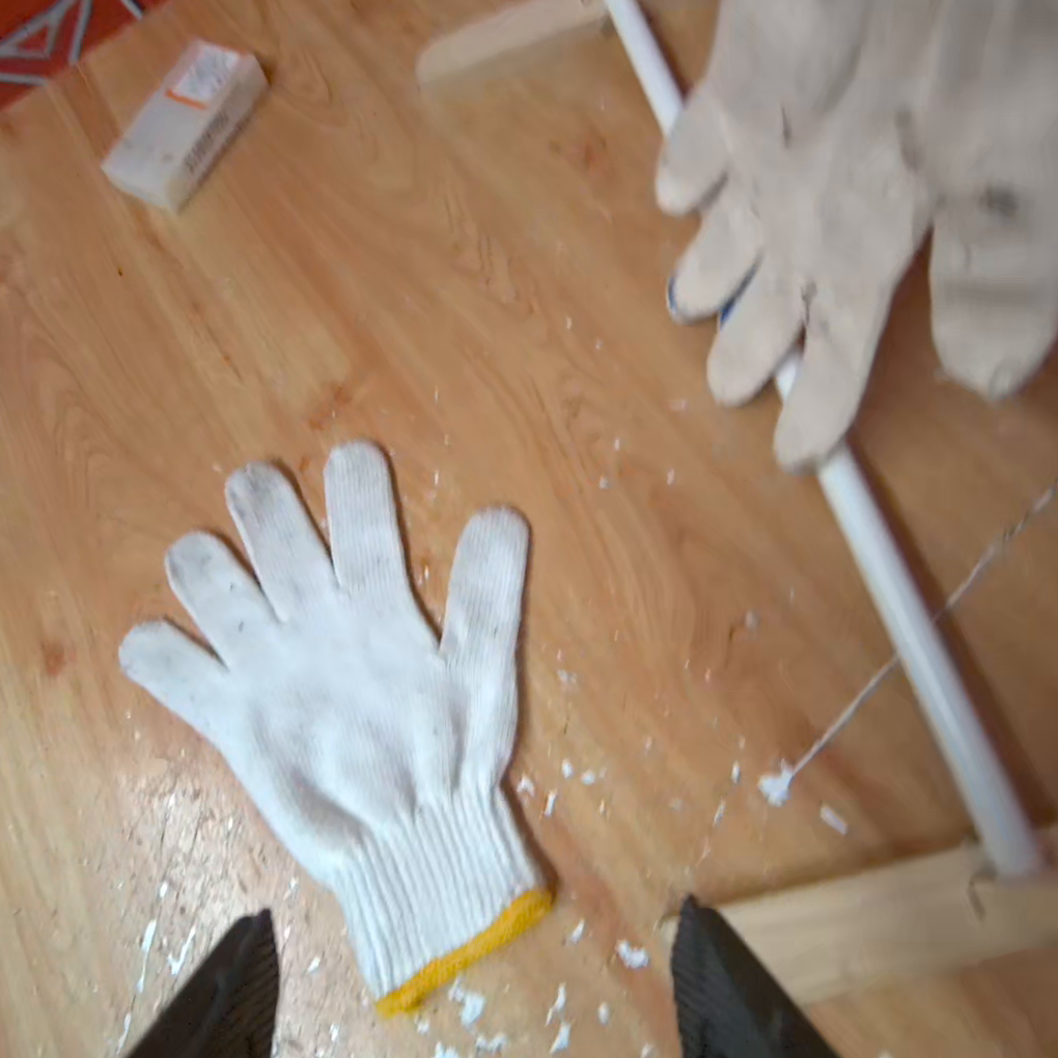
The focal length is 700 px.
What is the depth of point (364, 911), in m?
0.26
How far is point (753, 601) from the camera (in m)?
0.28
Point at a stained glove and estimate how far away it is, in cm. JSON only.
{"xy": [955, 137], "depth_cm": 16.5}
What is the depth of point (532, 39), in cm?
37.4
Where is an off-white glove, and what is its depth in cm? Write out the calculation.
Location: (361, 720)
Edge pixels: (233, 475), (550, 896)
Apparent size = √((550 − 233)² + (896 − 475)²) = 527 px
Actual size ≈ 21.3 cm
Depth = focal length × actual size / apparent size = 700 × 21.3 / 527 = 28.3 cm
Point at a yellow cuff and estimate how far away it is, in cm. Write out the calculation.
Location: (533, 901)
Edge pixels: (385, 1014), (550, 893)
Apparent size = √((550 − 385)² + (1014 − 893)²) = 205 px
Actual size ≈ 6.9 cm
Depth = focal length × actual size / apparent size = 700 × 6.9 / 205 = 23.6 cm
